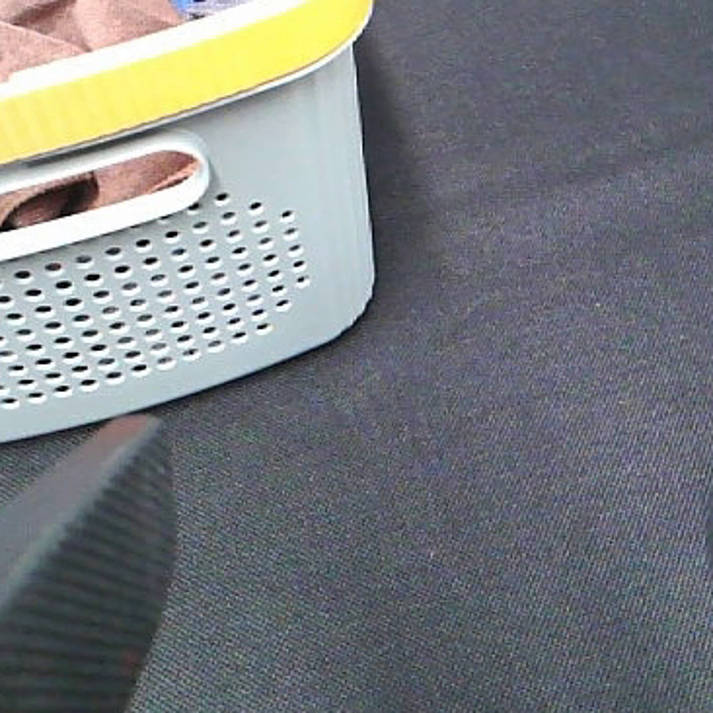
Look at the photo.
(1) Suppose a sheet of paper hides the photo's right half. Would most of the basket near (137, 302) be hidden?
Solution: no
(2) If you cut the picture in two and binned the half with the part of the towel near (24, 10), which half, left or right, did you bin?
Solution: left
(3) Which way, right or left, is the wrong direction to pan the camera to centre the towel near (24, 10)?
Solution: right
